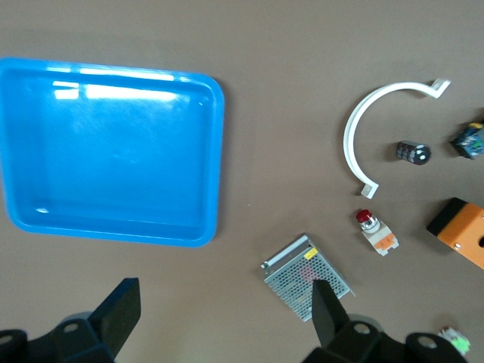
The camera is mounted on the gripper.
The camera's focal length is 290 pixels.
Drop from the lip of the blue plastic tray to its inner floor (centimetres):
3.0 cm
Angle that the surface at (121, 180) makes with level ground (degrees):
0°
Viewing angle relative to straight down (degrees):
15°
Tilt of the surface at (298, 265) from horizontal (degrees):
2°
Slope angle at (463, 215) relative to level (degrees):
85°
